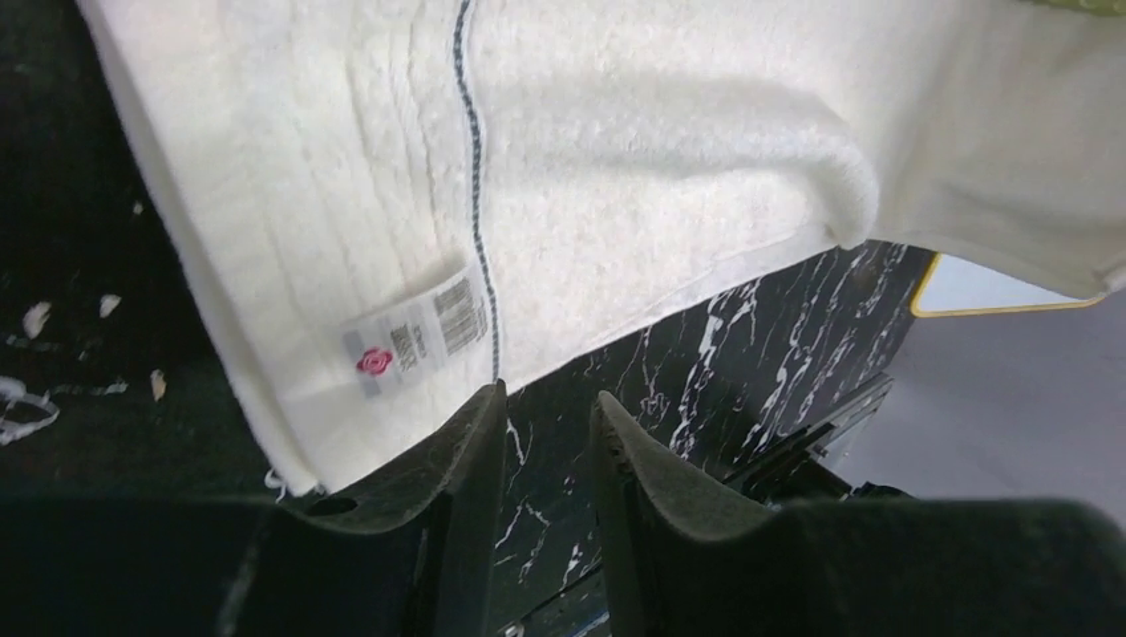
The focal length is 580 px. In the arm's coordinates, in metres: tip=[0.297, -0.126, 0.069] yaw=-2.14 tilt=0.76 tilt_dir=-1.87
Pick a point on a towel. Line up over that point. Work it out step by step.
Towel: pixel (462, 179)
Spot straight below the gripper: (462, 328)
Gap right in the picture ≈ 0.014 m
Gap up in the picture ≈ 0.040 m
Picture right, in the arm's axes = (cos(yaw), sin(yaw)) = (cos(-2.14), sin(-2.14)) = (-0.539, -0.842)
Picture up, in the arm's axes = (-sin(yaw), cos(yaw)) = (0.842, -0.539)
Move = gap right × picture right + gap up × picture up = 0.014 × (-0.539, -0.842) + 0.040 × (0.842, -0.539) = (0.026, -0.033) m
Goal = tip + move = (0.297, -0.126) + (0.026, -0.033) = (0.323, -0.159) m
Length of the move = √(0.026² + (-0.033)²) = 0.042 m
Lined up before the move (within 0.02 m)? 0.042 ≥ 0.02, so no
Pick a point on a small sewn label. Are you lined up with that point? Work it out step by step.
Small sewn label: pixel (400, 341)
Spot straight below the gripper: (462, 328)
Gap right in the picture ≈ -0.020 m
Gap up in the picture ≈ 0.006 m (measured in the arm's xy plane; from this camera angle, the point appears below the landing spot)
Picture right, in the arm's axes = (cos(yaw), sin(yaw)) = (cos(-2.14), sin(-2.14)) = (-0.539, -0.842)
Picture up, in the arm's axes = (-sin(yaw), cos(yaw)) = (0.842, -0.539)
Move = gap right × picture right + gap up × picture up = -0.020 × (-0.539, -0.842) + 0.006 × (0.842, -0.539) = (0.016, 0.014) m
Goal = tip + move = (0.297, -0.126) + (0.016, 0.014) = (0.313, -0.112) m
Length of the move = √(0.016² + 0.014²) = 0.021 m
Lined up (within 0.02 m)? 0.021 ≥ 0.02, so no
